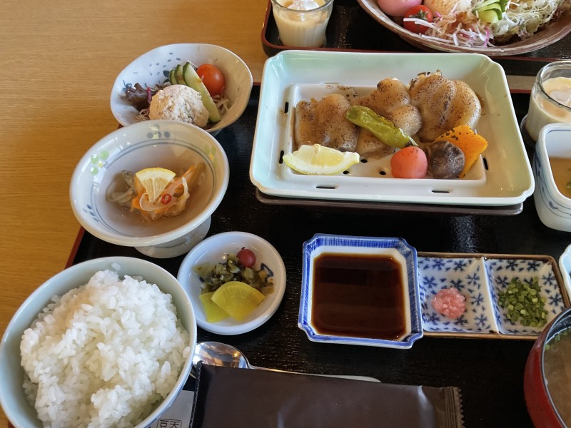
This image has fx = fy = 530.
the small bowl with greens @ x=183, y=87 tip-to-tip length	136mm
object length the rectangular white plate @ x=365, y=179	230mm
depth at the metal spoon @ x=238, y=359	373mm
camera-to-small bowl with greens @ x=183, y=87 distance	485mm
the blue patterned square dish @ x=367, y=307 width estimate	93mm
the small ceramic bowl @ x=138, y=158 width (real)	131mm
